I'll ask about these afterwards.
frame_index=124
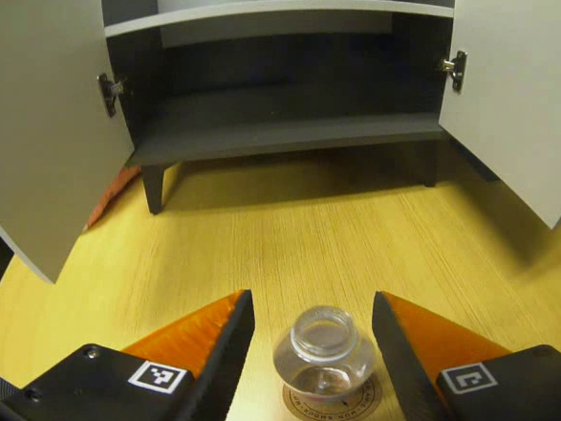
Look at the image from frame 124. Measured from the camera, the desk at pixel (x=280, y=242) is 39 centimetres away.
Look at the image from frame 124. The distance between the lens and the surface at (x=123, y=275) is 37 centimetres.
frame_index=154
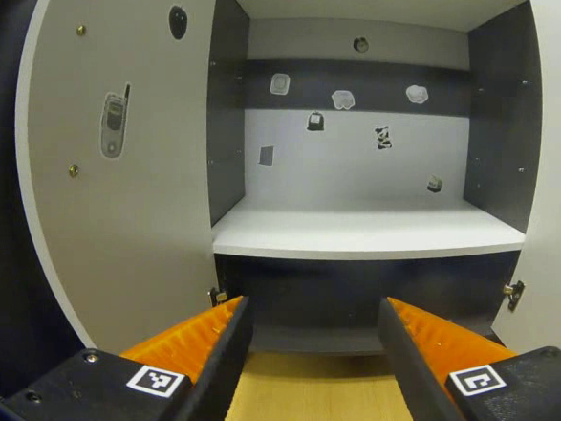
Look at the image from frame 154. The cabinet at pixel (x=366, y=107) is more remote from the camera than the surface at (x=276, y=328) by 12 centimetres.
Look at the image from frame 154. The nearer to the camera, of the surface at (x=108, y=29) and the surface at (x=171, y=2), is the surface at (x=108, y=29).
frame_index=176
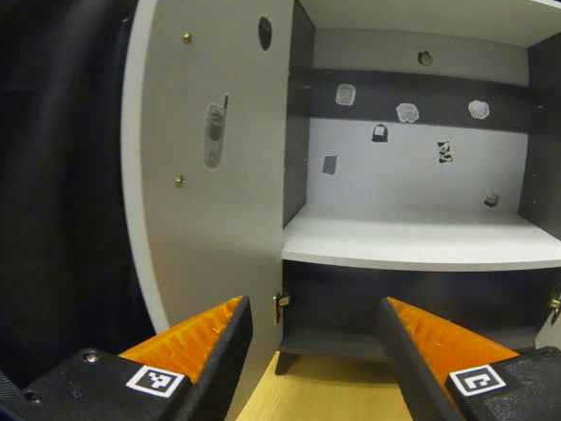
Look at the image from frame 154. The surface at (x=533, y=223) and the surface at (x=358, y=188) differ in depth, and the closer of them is the surface at (x=533, y=223).
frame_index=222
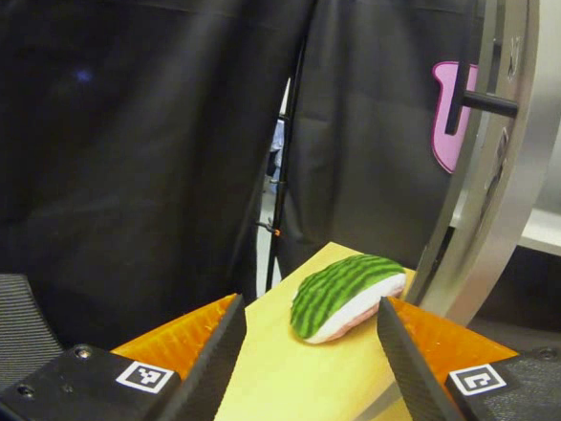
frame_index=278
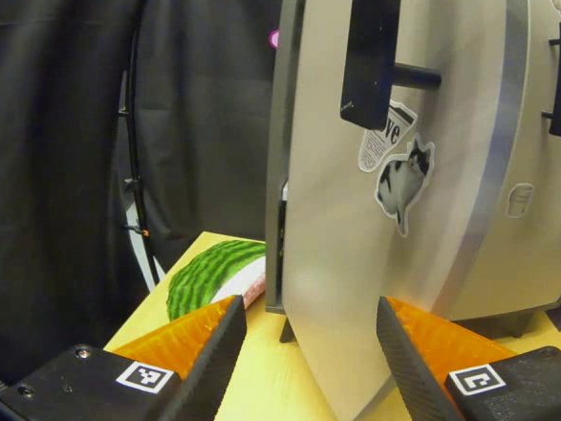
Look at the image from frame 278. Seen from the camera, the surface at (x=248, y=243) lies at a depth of 52 centimetres.
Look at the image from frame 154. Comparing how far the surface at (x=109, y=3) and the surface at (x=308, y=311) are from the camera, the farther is the surface at (x=308, y=311).
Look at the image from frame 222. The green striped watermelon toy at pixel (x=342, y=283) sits 46 centimetres from the camera.
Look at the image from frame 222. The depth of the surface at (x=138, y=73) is 39 centimetres.
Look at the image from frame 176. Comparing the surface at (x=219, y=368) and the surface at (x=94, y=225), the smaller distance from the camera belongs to the surface at (x=219, y=368).
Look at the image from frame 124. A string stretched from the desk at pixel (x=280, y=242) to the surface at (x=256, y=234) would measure 4 centimetres.
